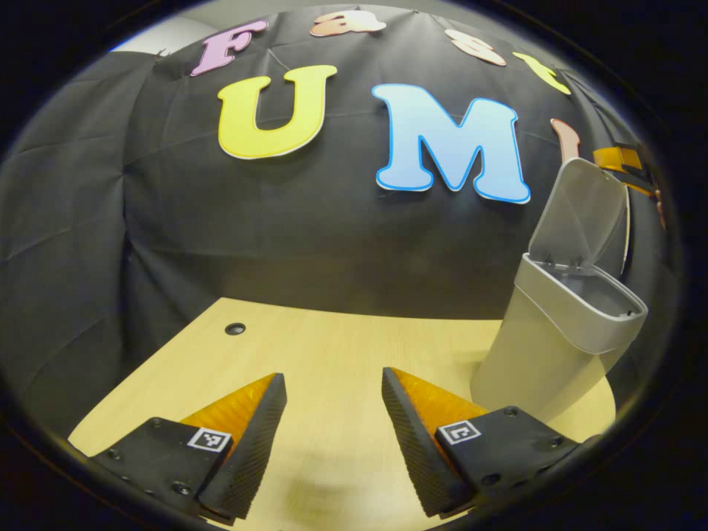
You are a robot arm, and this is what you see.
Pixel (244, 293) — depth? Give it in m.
0.718 m
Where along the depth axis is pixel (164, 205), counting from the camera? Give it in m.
0.616 m
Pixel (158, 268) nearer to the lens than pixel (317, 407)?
No
